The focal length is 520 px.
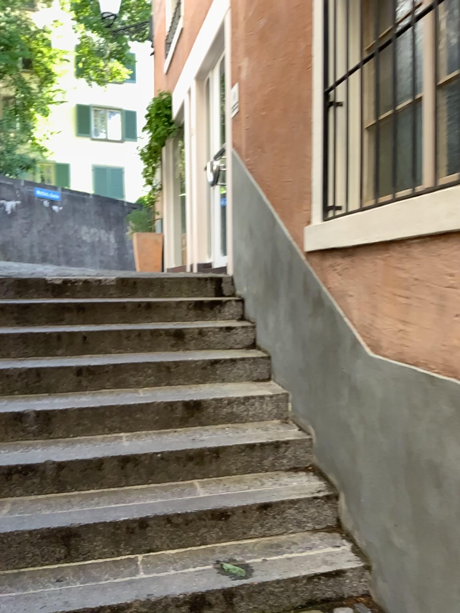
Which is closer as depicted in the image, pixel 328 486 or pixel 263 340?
pixel 328 486

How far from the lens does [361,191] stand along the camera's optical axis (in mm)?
2221

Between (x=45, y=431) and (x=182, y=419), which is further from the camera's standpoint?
(x=182, y=419)

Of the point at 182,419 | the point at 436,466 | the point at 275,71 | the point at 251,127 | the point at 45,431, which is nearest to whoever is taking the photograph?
the point at 436,466

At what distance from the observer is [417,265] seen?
175cm

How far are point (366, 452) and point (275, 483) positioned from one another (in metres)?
0.51

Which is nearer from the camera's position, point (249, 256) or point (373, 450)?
point (373, 450)

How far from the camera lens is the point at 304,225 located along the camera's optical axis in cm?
260

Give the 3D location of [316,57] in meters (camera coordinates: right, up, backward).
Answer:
(0.41, 1.18, -2.45)

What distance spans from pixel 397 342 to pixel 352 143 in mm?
1011

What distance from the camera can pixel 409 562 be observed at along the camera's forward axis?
178 centimetres

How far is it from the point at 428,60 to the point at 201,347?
205 centimetres

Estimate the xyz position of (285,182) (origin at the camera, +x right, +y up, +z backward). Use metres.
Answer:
(0.31, 0.69, -2.91)

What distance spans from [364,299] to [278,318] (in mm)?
1027

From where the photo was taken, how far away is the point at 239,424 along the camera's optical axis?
2.74m

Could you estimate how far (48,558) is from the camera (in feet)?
6.70

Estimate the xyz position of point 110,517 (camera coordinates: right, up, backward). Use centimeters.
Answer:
(-49, -87, -210)

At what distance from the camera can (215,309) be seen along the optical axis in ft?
12.4

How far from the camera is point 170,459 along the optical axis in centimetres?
251

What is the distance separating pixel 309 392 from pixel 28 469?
1389 millimetres

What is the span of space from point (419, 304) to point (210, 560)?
1.30 meters

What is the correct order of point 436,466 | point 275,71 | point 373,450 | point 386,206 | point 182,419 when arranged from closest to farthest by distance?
point 436,466, point 386,206, point 373,450, point 182,419, point 275,71

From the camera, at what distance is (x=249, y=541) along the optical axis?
221cm
